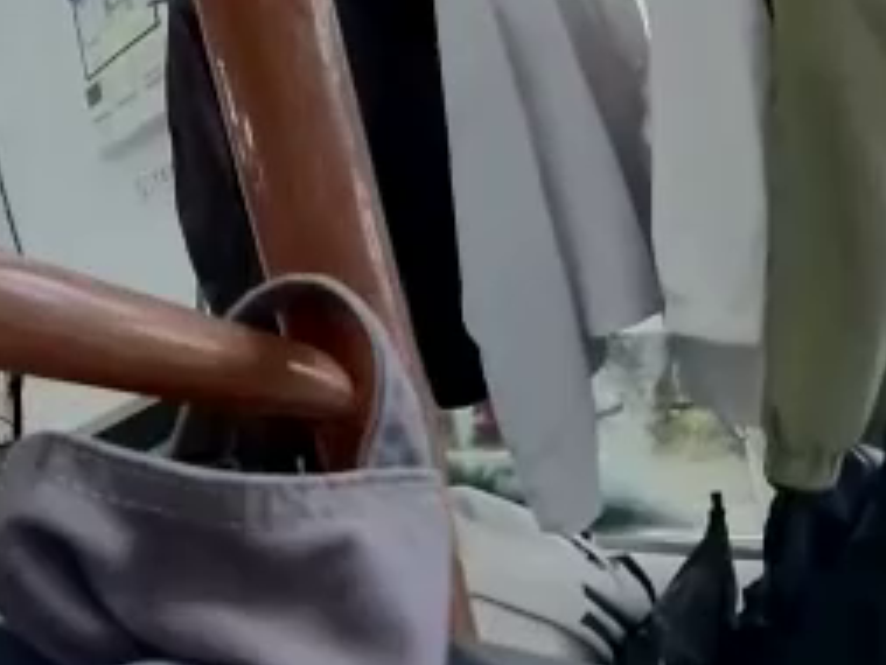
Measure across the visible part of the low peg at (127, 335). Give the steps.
Actual size ~ 1.8 cm
Opposite edges: (117, 390), (135, 293)
Apparent size = sqrt((135 - 117)**2 + (390 - 293)**2) = 99 px
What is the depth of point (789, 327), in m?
0.328
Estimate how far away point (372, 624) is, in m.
0.083
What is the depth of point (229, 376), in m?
0.103
